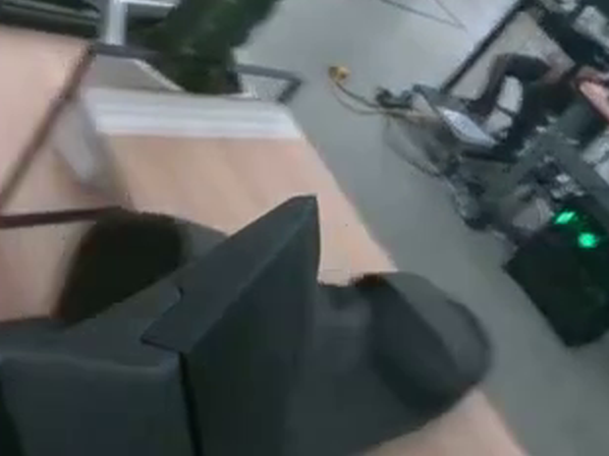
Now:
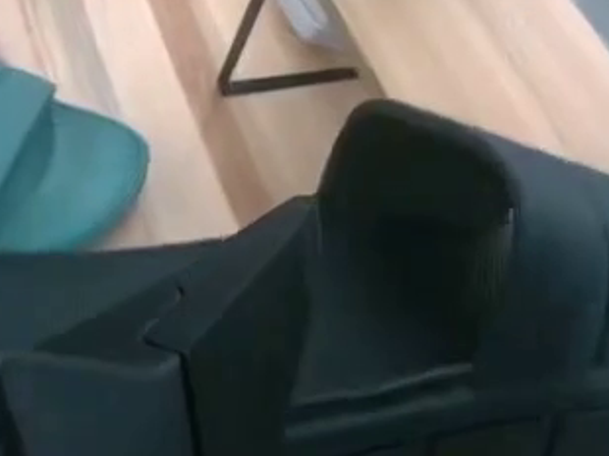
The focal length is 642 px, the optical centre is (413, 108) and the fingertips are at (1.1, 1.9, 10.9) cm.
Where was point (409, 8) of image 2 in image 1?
[174, 155]
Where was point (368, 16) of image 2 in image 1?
[136, 159]
